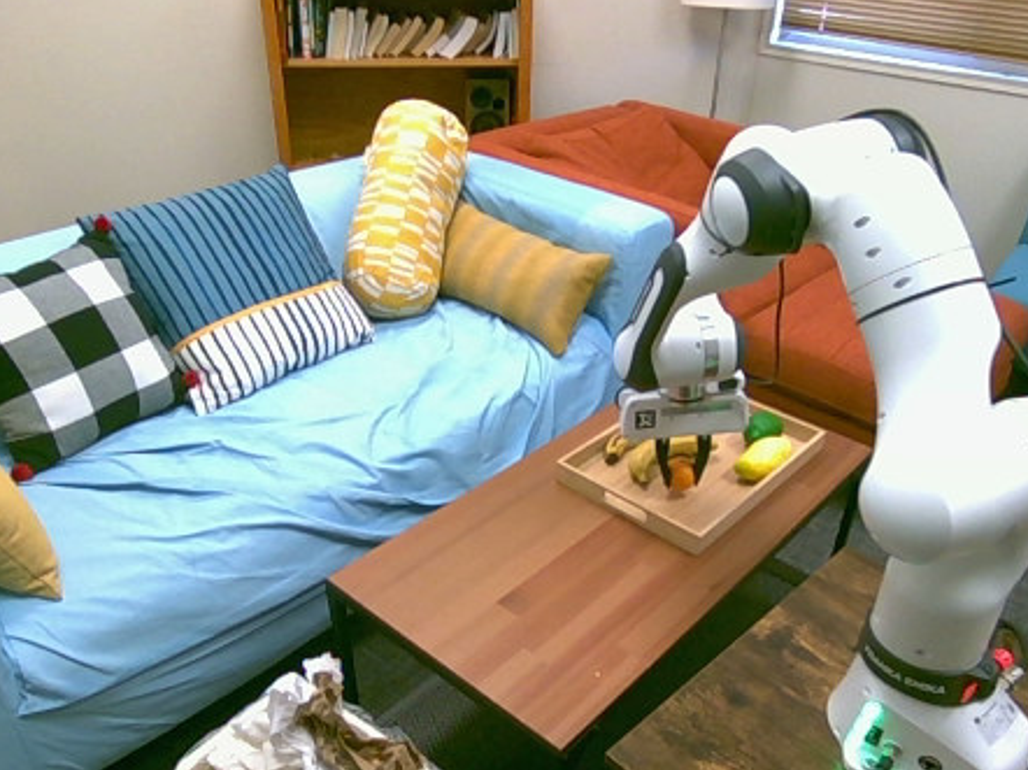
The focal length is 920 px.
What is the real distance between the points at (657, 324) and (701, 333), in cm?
9.9
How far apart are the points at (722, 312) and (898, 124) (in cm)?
41.0
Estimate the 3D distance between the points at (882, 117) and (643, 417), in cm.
60.9
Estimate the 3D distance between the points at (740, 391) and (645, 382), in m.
0.224
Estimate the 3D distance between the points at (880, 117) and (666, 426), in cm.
61.4
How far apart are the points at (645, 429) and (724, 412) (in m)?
0.123
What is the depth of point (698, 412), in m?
1.422
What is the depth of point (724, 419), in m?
1.429
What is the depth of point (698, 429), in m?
1.435
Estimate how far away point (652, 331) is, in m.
1.192
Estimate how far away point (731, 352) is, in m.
1.253
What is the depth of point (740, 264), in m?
1.074
